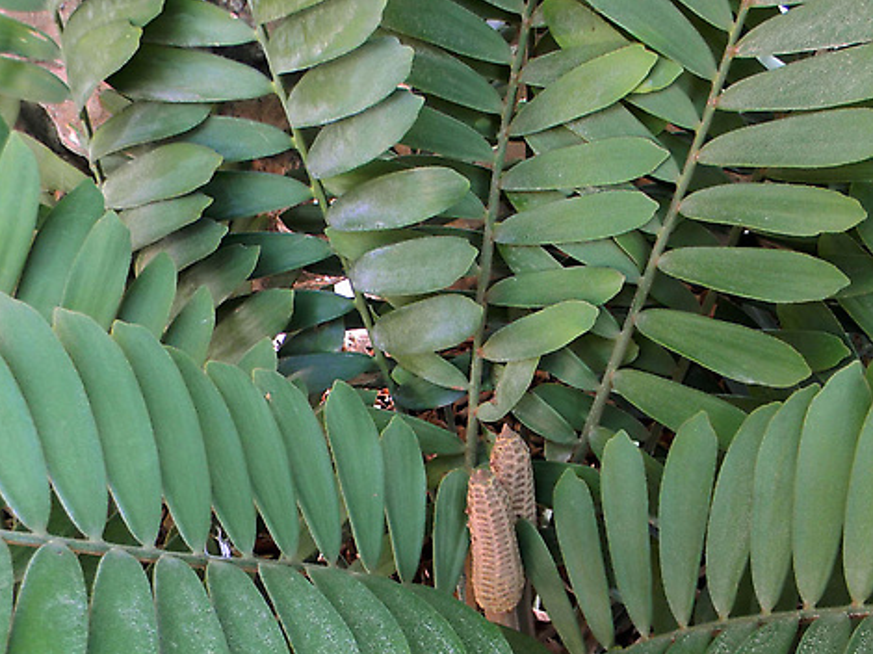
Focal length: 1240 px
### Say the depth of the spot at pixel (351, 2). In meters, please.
0.797 meters.

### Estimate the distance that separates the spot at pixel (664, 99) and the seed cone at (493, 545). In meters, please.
0.328 meters.

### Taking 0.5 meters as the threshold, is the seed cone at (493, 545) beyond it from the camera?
Yes.

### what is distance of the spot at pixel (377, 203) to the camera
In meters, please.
0.852 meters.

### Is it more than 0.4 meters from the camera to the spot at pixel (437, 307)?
Yes.

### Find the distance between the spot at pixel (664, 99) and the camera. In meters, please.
0.845 meters.

